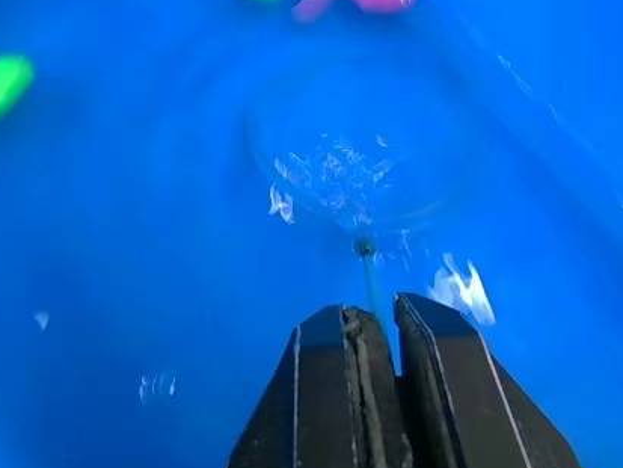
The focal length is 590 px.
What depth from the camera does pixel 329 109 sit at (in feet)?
0.552

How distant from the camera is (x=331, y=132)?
16.5 cm

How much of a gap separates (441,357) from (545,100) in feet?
0.389

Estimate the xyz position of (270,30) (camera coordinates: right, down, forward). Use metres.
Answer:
(-0.012, -0.059, 0.177)

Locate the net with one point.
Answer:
(349, 159)

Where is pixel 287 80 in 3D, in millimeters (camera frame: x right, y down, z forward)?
(-7, -43, 171)

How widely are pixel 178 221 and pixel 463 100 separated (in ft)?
0.287

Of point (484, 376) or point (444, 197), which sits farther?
point (444, 197)

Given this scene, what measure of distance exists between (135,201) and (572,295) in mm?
116

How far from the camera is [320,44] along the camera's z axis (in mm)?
176

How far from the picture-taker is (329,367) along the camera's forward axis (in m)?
0.070

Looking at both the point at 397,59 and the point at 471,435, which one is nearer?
the point at 471,435

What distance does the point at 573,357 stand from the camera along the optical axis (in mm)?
144

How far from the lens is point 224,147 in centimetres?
16.1

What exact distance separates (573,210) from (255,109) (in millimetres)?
92

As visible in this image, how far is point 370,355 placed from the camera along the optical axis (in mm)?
73

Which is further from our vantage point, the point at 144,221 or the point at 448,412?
the point at 144,221

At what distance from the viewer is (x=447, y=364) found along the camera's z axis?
2.71 inches
